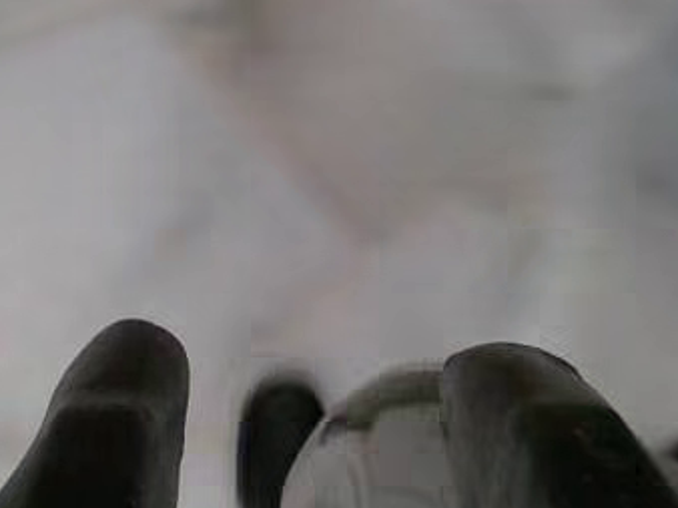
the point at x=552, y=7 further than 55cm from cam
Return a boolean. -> True
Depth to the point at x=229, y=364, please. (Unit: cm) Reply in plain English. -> Roughly 58.9cm from the viewpoint.
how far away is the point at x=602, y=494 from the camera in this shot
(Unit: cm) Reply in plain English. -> Its depth is about 6.7cm.
